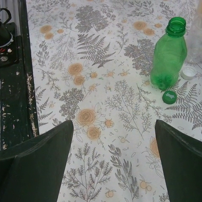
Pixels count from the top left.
Which object, the white cap @ x=188, y=73 or the green bottle @ x=169, y=52, has more distance to the camera?
Answer: white cap
To grasp the green bottle @ x=169, y=52, what opening width is needed? Answer in cm. Leave out the unit.
Answer: 5.7
